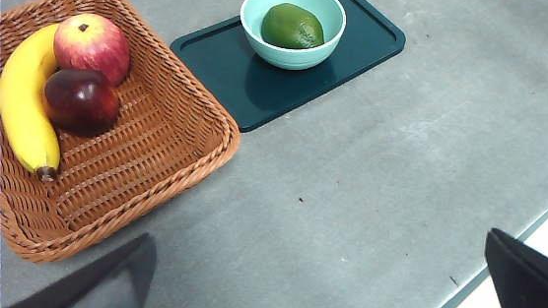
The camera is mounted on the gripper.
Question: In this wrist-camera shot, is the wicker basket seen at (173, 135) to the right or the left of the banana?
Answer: right

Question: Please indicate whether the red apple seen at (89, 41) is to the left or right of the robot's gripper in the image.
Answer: left

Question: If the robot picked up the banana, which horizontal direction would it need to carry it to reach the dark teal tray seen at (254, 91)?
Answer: right

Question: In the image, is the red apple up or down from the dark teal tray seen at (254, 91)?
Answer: up

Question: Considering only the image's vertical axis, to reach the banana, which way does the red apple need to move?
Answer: down

